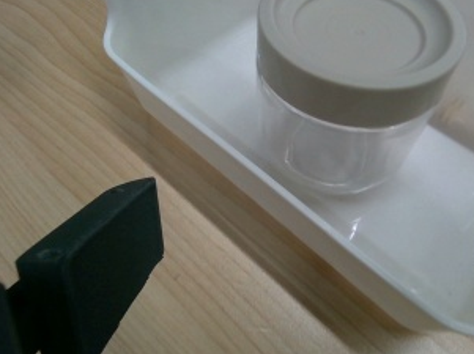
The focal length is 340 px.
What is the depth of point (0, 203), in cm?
17.9
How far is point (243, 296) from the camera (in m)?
0.159
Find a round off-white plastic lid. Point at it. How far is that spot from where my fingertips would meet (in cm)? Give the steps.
Where the fingertips would meet: pixel (316, 197), depth ≈ 11.2 cm
Round off-white plastic lid: pixel (362, 41), depth ≈ 13.0 cm
Forward = object depth - fingertip depth = 13.0 - 11.2 = 1.8 cm
Right of the fingertips ≈ 1.9 cm
Down from the fingertips ≈ -5.8 cm
Straight-line distance = √(forward² + right² + down²) = √(1.8² + 1.9² + (-5.8)²) = 6.4 cm
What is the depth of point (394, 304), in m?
0.130
